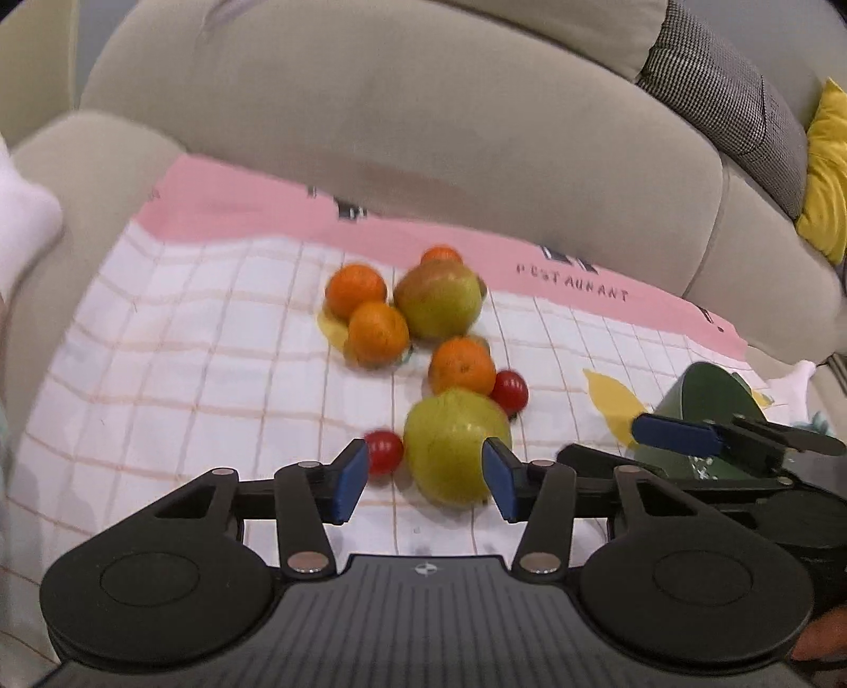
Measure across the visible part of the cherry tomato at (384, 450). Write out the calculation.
Actual span ≈ 2.6 cm
Endpoints: (381, 430), (388, 473)
Apparent span = √((388 − 381)² + (473 − 430)²) = 44 px
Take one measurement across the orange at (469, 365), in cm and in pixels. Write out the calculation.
Actual span ≈ 4.5 cm
Endpoints: (430, 364), (494, 367)
Apparent span = √((494 − 430)² + (367 − 364)²) = 64 px
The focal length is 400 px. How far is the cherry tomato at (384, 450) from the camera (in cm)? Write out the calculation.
Depth = focal length × actual span / apparent span = 400 × 2.6 / 44 = 23.6 cm
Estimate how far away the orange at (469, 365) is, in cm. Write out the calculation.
Depth = focal length × actual span / apparent span = 400 × 4.5 / 64 = 28.1 cm
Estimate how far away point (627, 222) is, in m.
0.485
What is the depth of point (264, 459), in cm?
21.9
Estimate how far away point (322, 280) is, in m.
0.319
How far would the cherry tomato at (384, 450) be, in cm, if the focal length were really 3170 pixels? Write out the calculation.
Depth = focal length × actual span / apparent span = 3170 × 2.6 / 44 = 187.3 cm
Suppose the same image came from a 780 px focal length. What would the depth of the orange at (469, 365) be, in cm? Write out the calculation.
Depth = focal length × actual span / apparent span = 780 × 4.5 / 64 = 54.8 cm
